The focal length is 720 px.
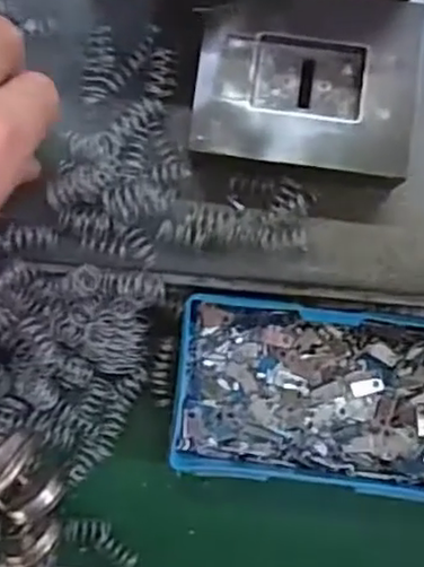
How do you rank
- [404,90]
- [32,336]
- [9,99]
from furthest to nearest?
[32,336] → [404,90] → [9,99]

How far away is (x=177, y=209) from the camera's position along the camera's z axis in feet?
0.912

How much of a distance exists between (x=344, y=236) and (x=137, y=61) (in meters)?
0.107

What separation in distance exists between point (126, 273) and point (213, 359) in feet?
0.173

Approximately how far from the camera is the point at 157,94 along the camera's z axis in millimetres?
275

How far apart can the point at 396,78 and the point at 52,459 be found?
205 millimetres

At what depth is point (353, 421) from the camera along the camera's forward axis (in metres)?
0.302

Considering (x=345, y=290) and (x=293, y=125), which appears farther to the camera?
(x=345, y=290)

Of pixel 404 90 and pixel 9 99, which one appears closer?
pixel 9 99

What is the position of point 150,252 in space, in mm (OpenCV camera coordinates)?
(-24, -12, 278)

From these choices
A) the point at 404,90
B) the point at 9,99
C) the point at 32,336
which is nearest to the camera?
the point at 9,99

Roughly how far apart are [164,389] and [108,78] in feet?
0.423

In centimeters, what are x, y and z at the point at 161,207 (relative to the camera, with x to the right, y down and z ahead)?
(-1.9, -2.9, 27.6)

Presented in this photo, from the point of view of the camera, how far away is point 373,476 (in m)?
0.296

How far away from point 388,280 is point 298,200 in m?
0.051

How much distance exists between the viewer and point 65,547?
310 millimetres

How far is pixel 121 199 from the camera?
0.883 feet

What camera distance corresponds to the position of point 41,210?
27.3 cm

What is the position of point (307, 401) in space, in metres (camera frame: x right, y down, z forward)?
(0.040, 0.049, 0.304)

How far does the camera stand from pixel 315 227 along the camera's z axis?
281 millimetres

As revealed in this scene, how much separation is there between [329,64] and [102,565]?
0.225m

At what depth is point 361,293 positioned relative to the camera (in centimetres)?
29.1

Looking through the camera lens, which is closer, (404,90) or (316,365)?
(404,90)
